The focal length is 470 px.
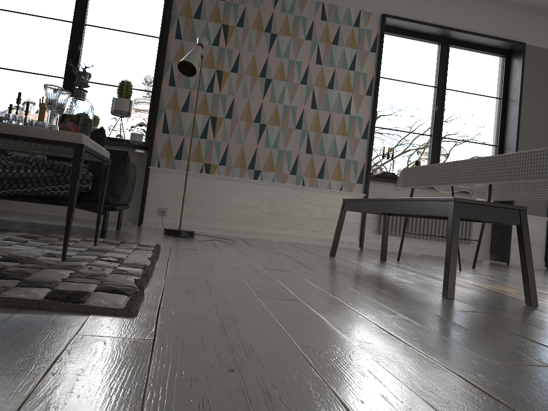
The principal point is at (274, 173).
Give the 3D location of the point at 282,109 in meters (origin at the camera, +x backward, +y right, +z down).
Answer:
(-5.02, 0.09, -0.68)

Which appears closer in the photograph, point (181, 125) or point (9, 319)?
point (9, 319)

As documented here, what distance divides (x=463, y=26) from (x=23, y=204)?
5.17m

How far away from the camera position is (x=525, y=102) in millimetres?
5610

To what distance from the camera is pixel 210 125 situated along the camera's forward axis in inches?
191

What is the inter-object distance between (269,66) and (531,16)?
330 cm

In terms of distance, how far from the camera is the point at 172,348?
94 cm

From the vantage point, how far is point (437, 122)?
559 cm

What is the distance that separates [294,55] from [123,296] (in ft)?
13.7

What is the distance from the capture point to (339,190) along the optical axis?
201 inches

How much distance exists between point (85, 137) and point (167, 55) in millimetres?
3160

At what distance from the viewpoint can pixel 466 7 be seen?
5.53 metres

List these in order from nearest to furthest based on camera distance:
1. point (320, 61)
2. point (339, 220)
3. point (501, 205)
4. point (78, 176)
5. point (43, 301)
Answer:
point (43, 301) < point (78, 176) < point (501, 205) < point (339, 220) < point (320, 61)

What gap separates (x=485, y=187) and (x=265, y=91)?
2331mm

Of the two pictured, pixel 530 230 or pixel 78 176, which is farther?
pixel 530 230

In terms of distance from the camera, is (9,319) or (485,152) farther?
(485,152)

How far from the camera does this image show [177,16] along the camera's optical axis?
4860mm

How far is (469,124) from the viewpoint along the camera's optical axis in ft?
132

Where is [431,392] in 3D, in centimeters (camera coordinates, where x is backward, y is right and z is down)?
(-88, 29, 41)

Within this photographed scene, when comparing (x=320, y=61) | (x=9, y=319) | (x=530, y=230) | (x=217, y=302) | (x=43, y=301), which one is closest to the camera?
(x=9, y=319)

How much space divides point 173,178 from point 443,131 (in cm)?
3816

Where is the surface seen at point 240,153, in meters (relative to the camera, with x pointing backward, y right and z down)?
(-4.91, -0.35, -0.21)

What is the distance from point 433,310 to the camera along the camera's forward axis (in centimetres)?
177
